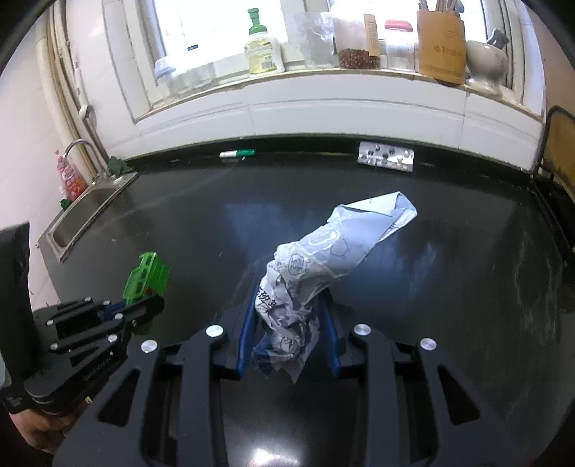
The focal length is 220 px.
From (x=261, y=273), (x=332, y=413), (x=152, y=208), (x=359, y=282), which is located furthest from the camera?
(x=152, y=208)

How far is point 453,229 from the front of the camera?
24.2cm

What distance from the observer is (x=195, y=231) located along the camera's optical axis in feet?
1.05

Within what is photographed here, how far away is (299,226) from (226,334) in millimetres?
224

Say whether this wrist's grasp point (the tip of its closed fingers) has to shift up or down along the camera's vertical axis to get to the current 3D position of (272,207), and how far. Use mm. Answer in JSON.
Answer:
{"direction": "up", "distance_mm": 80}

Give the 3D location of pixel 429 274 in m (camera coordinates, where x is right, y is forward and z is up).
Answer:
(0.155, 0.207, -0.042)

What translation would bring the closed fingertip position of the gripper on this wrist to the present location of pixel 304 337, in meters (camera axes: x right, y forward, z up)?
(0.006, -0.026, -0.014)

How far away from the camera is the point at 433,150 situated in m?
0.33

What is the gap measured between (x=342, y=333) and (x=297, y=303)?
1.14 inches

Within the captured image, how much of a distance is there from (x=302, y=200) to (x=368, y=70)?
0.27m

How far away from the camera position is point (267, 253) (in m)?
0.27

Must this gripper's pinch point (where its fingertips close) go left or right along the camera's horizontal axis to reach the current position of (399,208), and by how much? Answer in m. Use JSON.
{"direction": "right", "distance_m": 0.050}

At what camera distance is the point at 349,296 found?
211mm

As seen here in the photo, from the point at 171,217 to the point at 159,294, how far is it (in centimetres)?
23.2

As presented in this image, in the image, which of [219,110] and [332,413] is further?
[219,110]

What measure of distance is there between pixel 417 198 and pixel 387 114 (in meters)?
0.17

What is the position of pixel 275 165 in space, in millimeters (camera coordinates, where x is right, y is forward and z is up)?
(-27, 424, 141)

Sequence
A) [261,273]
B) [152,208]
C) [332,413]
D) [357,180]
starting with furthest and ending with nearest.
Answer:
[152,208]
[357,180]
[261,273]
[332,413]

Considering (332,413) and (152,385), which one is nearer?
(152,385)

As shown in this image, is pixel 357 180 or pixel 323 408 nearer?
pixel 323 408

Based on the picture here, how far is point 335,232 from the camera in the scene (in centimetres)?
9.4

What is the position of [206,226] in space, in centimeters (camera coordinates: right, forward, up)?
(-12.9, 32.6, 1.5)

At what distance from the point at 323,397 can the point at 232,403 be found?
8.1 centimetres

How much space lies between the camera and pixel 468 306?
0.17 m

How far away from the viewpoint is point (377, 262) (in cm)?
23.3

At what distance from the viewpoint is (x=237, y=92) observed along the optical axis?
1.295 ft

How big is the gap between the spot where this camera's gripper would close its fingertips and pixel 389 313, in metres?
0.12
